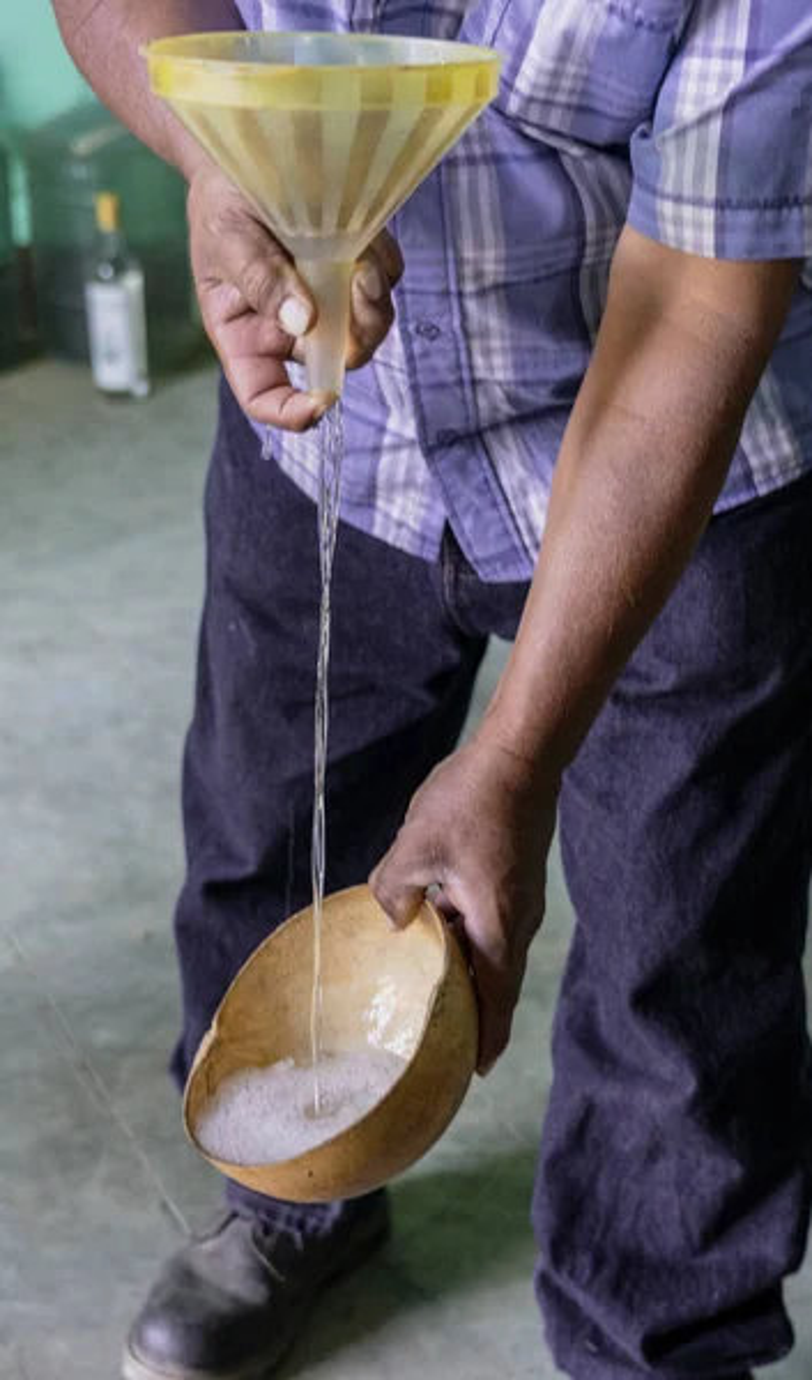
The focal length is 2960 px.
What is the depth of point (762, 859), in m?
1.858
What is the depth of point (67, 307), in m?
4.116
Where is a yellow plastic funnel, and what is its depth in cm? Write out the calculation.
Location: (325, 143)
Edges: (279, 37), (339, 392)
Size in the image = √((339 − 279)² + (392 − 37)²) = 360 px
True size ≈ 17.6 cm
Distance from the camera = focal length × true size ÷ size in the image = 2960 × 17.6 ÷ 360 = 144.7 cm
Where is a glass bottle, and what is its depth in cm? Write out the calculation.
Location: (116, 309)
Edges: (106, 192), (123, 396)
Size in the image = √((123 − 106)² + (396 − 192)²) = 205 px
True size ≈ 27.6 cm
Distance from the camera = focal length × true size ÷ size in the image = 2960 × 27.6 ÷ 205 = 398.5 cm
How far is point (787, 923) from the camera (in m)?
1.914
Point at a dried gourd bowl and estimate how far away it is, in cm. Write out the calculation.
Location: (355, 1020)
Edges: (274, 1197), (426, 902)
Size in the image = √((426 − 274)² + (1197 − 902)²) = 332 px
True size ≈ 19.5 cm
Distance from the camera = focal length × true size ÷ size in the image = 2960 × 19.5 ÷ 332 = 173.9 cm
